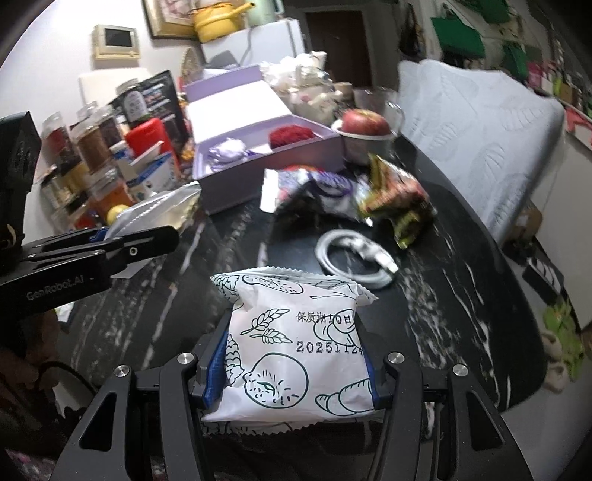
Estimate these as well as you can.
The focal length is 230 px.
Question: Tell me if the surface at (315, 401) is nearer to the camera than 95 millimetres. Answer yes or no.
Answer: Yes

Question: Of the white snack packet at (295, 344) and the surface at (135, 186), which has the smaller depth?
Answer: The white snack packet at (295, 344)

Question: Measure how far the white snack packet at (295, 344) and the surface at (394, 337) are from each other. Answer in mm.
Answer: 106 millimetres

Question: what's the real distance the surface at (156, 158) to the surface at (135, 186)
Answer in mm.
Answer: 80 millimetres

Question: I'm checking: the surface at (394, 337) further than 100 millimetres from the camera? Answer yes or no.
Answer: Yes

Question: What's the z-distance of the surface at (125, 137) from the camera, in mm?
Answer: 360 millimetres

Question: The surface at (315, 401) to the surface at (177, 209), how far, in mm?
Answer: 137 millimetres

